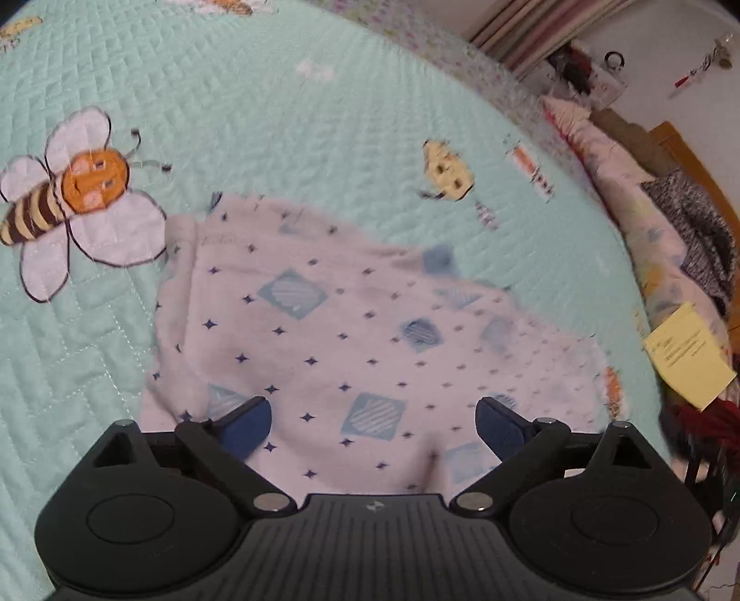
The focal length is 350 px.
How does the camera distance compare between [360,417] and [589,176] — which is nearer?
[360,417]

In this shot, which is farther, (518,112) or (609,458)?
(518,112)

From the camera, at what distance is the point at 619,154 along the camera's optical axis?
2.938 feet

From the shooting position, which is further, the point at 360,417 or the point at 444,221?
the point at 444,221

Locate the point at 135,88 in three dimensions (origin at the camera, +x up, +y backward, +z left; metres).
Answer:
(0.179, -0.173, 0.185)

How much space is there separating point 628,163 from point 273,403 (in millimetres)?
1312

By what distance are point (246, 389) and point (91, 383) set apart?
0.241 feet

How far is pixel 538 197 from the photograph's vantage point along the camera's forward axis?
495 mm

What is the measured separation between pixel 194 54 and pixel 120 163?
0.17 metres

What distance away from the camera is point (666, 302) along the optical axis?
642 mm

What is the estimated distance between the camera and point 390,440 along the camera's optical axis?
0.17 metres

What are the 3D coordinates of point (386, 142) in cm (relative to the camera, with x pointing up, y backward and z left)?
(17.4, -30.7, -1.2)

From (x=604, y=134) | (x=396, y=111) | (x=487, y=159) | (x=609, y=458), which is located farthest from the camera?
(x=604, y=134)

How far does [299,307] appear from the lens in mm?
169

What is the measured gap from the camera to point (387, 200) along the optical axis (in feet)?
0.88

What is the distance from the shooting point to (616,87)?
1430 millimetres

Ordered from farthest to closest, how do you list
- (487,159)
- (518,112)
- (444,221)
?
(518,112)
(487,159)
(444,221)

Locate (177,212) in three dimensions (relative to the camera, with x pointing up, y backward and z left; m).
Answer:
(0.060, -0.165, 0.110)

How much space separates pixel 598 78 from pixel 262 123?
93.37 inches

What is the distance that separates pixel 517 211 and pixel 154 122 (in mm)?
412

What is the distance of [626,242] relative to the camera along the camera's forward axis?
2.646 ft

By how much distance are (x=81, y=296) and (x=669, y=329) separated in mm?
942

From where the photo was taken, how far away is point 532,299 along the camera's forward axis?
1.100ft
